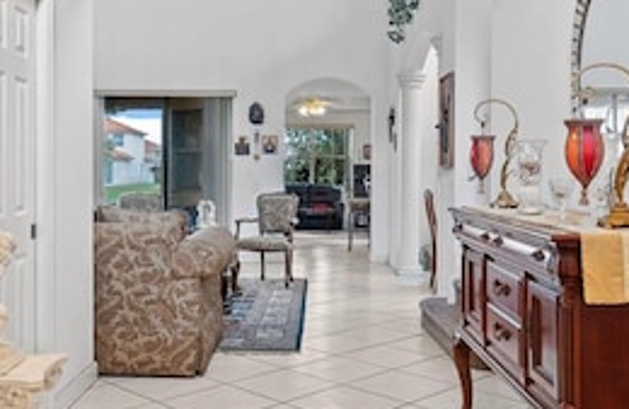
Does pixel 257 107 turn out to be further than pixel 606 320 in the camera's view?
Yes

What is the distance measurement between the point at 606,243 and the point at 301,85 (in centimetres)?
832

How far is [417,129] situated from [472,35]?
245 cm

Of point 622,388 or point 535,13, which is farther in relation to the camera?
point 535,13

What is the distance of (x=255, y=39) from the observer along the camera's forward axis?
994 centimetres

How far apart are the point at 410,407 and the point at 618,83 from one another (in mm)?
1916

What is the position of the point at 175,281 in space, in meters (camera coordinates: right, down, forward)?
(-0.80, 0.44, 4.15)

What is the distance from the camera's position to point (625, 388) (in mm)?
2130

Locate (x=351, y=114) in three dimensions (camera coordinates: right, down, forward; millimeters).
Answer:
(839, -2073, 16463)

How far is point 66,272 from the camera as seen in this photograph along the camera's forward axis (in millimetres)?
3659

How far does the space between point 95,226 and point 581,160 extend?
2793 millimetres

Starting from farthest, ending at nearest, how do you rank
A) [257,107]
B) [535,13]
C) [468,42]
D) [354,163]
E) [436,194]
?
[354,163]
[257,107]
[436,194]
[468,42]
[535,13]

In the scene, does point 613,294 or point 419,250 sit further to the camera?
point 419,250

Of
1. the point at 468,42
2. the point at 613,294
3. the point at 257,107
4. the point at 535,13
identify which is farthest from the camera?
the point at 257,107

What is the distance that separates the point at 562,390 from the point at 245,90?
8.29m

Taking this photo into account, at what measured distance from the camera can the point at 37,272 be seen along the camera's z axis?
344 cm

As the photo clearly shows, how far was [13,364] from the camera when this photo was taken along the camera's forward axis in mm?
2369

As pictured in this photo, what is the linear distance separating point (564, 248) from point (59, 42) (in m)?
2.77

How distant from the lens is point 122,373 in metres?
4.22

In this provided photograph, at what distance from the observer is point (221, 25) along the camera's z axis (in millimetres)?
9929

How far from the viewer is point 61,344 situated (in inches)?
142

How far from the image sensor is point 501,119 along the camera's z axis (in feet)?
15.7

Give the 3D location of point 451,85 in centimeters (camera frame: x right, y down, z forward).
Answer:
(115, -102, 613)
